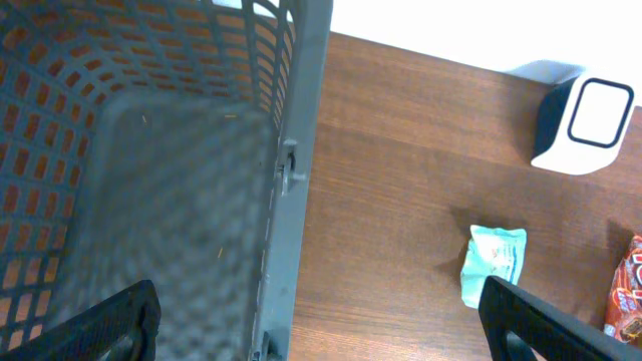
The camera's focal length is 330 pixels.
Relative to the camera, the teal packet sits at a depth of 437 millimetres.
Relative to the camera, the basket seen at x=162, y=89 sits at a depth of 435 millimetres.
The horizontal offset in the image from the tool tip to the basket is 215 millimetres left.
